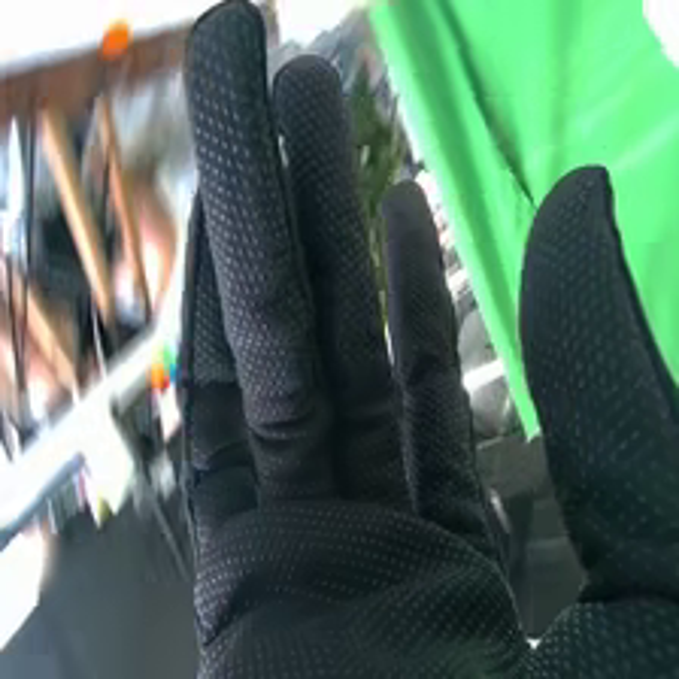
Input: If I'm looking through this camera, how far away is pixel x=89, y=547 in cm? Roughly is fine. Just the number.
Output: 63
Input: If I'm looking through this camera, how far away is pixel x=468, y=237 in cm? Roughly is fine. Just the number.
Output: 111
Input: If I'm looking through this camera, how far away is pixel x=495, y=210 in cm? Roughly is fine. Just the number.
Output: 114
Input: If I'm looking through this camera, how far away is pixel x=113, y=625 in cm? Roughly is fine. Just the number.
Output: 62
